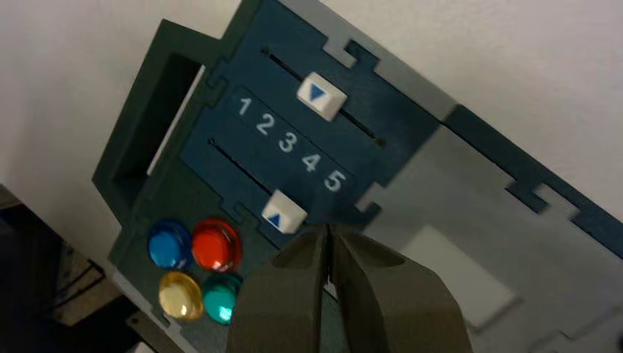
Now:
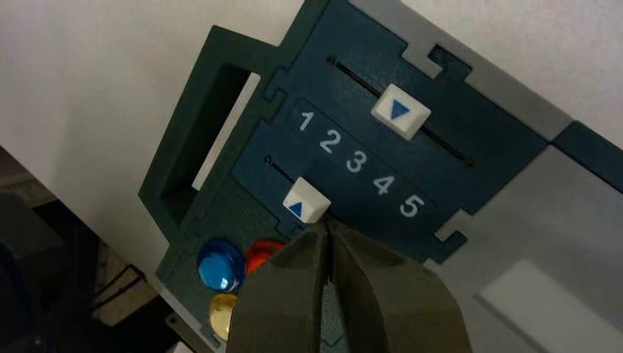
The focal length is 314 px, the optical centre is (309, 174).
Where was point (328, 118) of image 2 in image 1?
[263, 103]
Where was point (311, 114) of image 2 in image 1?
[248, 100]
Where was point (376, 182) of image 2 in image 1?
[305, 159]
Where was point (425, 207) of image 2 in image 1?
[346, 181]
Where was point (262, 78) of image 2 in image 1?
[206, 67]
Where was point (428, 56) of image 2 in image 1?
[345, 49]
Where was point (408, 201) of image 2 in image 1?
[331, 177]
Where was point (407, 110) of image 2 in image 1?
[323, 93]
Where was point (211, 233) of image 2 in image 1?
[160, 214]
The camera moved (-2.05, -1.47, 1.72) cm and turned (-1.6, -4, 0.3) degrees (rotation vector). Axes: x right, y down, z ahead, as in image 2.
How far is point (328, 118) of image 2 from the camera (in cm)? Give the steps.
Same point in image 1: (263, 103)
Lens distortion: small
With the camera's turn undone = (263, 103) rotated by (1.6, 4, -0.3) degrees = (285, 94)
Disparity in x = 285 - 328 = -43 px
Pixels from centre = 285 - 309 = -24 px
Depth = (focal length * move right - pixels from centre * move ahead) / disparity = (314 * (-2.05) - (-24) * 1.72) / (-43) = (-643.7 - (-41.28)) / (-43) = -602.42 / (-43) = 14.0 cm
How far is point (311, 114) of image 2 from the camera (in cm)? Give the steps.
Same point in image 1: (248, 100)
Lens distortion: small
With the camera's turn undone = (248, 100) rotated by (1.6, 4, -0.3) degrees = (270, 92)
Disparity in x = 270 - 311 = -41 px
Pixels from centre = 270 - 309 = -39 px
Depth = (focal length * move right - pixels from centre * move ahead) / disparity = (314 * (-2.05) - (-39) * 1.72) / (-41) = (-643.7 - (-67.08)) / (-41) = -576.62 / (-41) = 14.1 cm
